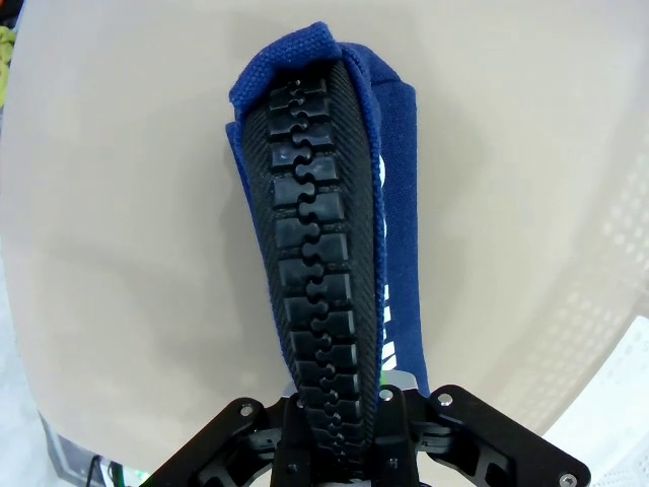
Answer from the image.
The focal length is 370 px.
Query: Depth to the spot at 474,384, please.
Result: 8.6 inches
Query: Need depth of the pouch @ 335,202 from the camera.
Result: 2.8 inches
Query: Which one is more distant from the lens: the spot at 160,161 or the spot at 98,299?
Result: The spot at 98,299
